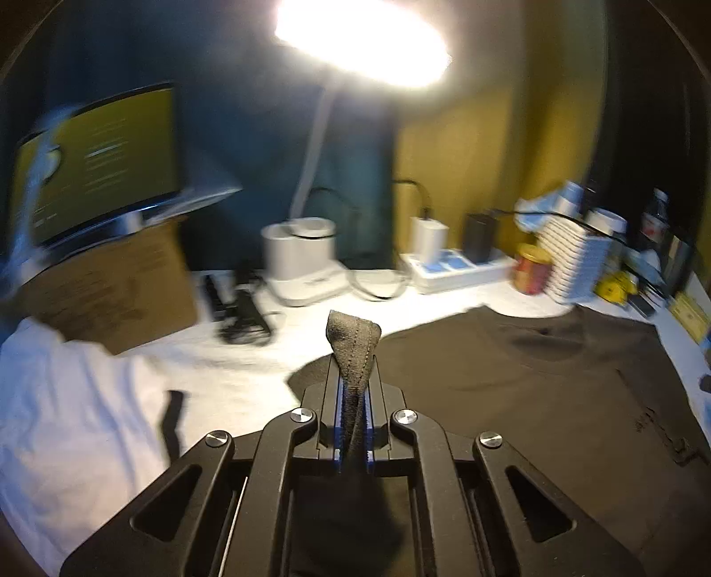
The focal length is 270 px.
What's the distance to the white power strip at x=458, y=271 from the camera position? Use millimeters. Reply in plain English.
Around 353mm.

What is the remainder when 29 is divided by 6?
Five

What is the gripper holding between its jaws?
Part of a dark piece of fabric

Give me the range from the camera to the point at x=512, y=393. Use millimeters. Reply in plain English.
Depth: 210mm.

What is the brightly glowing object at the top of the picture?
A desk lamp

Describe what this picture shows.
A black gripper pinches dark fabric over a cluttered white table with a lit lamp, a screen, clothing and assorted small items.

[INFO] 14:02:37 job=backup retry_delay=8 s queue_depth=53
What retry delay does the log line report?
The log line reports a retry delay of 8 s.

